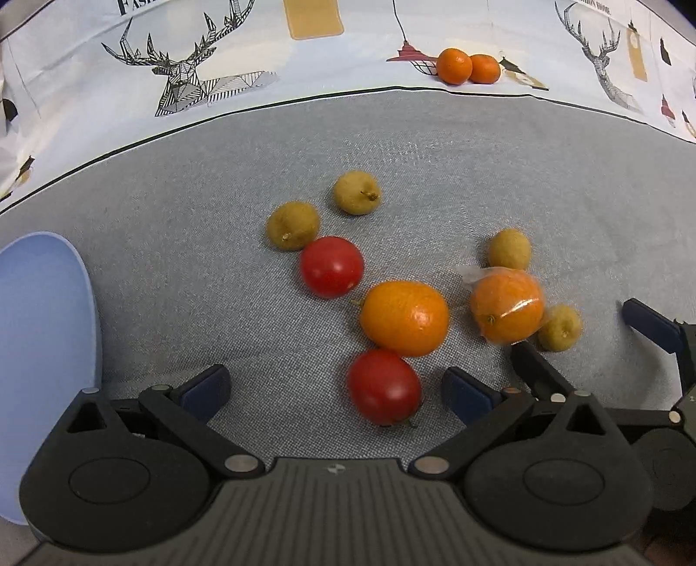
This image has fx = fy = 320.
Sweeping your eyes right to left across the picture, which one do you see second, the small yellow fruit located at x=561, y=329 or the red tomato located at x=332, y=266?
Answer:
The red tomato.
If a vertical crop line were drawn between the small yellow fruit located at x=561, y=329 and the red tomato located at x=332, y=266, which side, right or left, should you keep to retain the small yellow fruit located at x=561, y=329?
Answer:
Right.
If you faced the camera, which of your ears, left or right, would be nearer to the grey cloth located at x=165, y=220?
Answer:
Right.
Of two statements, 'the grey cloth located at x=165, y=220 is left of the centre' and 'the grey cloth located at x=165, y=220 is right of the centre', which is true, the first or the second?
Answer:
The first.
